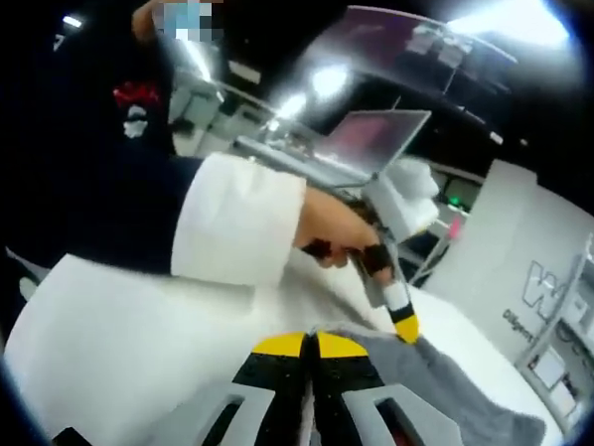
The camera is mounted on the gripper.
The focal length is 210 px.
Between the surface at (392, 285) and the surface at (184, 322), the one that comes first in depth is the surface at (184, 322).
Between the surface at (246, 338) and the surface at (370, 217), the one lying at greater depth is the surface at (370, 217).
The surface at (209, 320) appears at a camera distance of 128 mm.
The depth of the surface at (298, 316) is 188 mm.
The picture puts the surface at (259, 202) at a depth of 143 mm.
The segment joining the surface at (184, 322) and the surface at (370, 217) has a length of 190 mm.
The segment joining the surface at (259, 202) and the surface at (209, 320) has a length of 91 mm.
